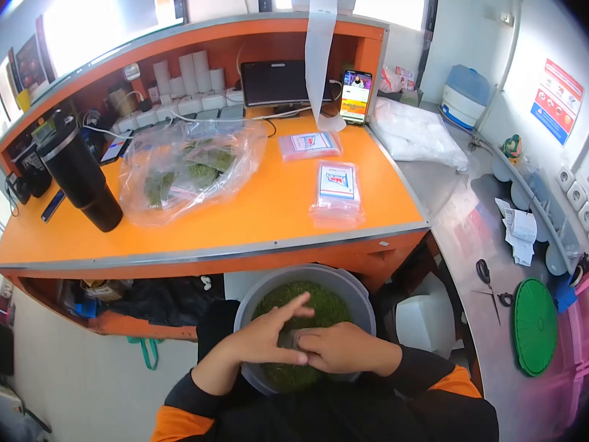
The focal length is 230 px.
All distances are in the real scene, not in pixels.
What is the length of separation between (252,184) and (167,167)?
0.180 metres

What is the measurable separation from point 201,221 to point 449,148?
70.2 cm

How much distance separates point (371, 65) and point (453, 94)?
0.666 metres

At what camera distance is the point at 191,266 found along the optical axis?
384mm

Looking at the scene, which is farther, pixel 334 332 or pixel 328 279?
pixel 328 279

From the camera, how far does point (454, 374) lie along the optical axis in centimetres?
22.0

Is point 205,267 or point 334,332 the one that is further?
point 205,267

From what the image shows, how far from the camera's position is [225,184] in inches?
14.91

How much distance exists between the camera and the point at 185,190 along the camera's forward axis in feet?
1.201

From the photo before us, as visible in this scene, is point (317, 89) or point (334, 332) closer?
point (334, 332)

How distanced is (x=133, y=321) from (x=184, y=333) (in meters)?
0.305

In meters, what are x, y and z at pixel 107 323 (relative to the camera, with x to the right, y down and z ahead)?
(-1.019, 0.562, 0.824)

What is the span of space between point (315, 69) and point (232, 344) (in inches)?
22.55

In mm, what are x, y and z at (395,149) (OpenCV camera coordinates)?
(268, -190, 536)

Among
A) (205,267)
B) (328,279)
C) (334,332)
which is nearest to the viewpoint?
(334,332)

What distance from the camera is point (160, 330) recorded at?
0.864 meters

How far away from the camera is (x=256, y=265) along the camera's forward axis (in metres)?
0.387

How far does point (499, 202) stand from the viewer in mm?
467

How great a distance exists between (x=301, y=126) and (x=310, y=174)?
0.652ft

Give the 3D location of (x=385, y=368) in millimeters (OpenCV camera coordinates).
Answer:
(125, 198, 240)

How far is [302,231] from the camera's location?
1.187 ft

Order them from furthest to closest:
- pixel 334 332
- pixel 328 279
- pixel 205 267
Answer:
pixel 328 279 → pixel 205 267 → pixel 334 332

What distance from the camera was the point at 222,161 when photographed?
40.2 cm
